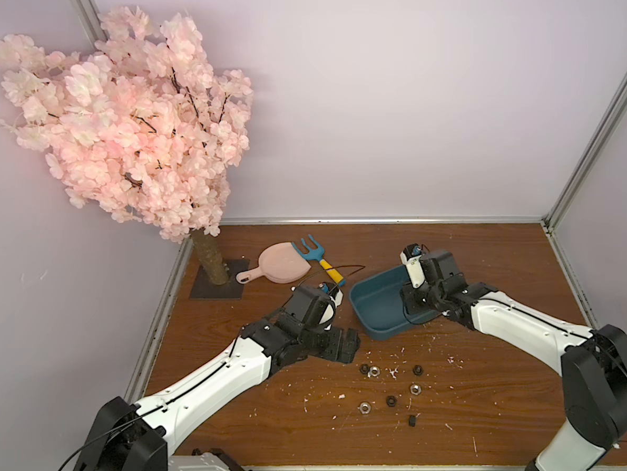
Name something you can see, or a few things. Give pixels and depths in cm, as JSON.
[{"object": "dark square tree base", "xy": [233, 288], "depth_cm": 107.3}, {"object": "pink plastic dustpan", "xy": [279, 262], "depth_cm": 113.5}]
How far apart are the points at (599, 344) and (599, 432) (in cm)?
11.1
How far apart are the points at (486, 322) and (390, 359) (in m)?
0.372
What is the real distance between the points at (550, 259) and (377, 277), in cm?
54.1
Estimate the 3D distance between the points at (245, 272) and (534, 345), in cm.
77.0
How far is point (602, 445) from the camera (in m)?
0.473
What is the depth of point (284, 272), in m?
1.107
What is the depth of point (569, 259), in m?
1.191
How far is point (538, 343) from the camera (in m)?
0.534
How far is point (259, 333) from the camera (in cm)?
59.4
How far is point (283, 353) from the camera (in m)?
0.588
